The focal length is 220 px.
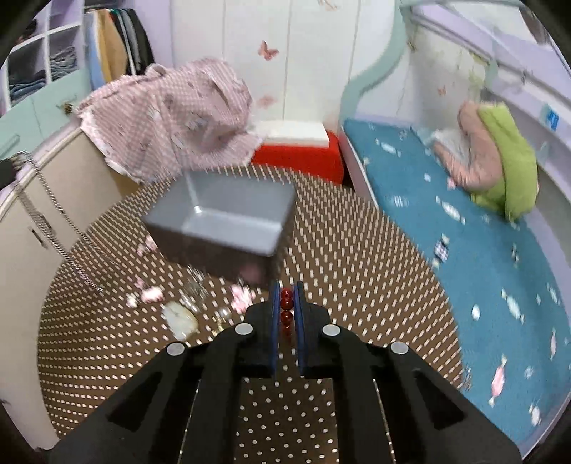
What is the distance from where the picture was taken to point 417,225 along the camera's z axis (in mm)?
685

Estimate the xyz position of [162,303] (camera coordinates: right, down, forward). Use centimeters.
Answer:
(-13.1, 7.6, 20.1)

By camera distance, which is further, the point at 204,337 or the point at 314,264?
the point at 314,264

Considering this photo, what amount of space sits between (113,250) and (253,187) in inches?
8.66

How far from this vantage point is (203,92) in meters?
0.785

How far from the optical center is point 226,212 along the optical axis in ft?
0.937

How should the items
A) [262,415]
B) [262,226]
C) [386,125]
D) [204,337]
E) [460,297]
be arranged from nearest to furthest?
1. [262,415]
2. [204,337]
3. [262,226]
4. [460,297]
5. [386,125]

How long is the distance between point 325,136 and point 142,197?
3.647ft

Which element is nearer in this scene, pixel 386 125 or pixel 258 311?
pixel 258 311

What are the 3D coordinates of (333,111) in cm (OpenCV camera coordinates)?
(32.1, -80.8, 129.2)

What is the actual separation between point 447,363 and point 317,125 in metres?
1.432

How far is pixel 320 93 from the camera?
3.931 feet

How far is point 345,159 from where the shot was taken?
4.028 ft

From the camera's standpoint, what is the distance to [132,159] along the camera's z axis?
71.4cm

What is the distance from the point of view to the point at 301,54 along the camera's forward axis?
1006 millimetres

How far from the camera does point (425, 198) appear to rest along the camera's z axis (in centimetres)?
79.0

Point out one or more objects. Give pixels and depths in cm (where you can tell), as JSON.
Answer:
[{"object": "silver chain", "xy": [57, 245]}, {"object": "pink cloth", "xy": [171, 118], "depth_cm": 64.6}, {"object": "grey box", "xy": [228, 217], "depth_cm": 28.4}, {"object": "blue cover", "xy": [463, 232], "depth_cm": 67.0}]

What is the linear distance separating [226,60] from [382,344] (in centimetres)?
151.8
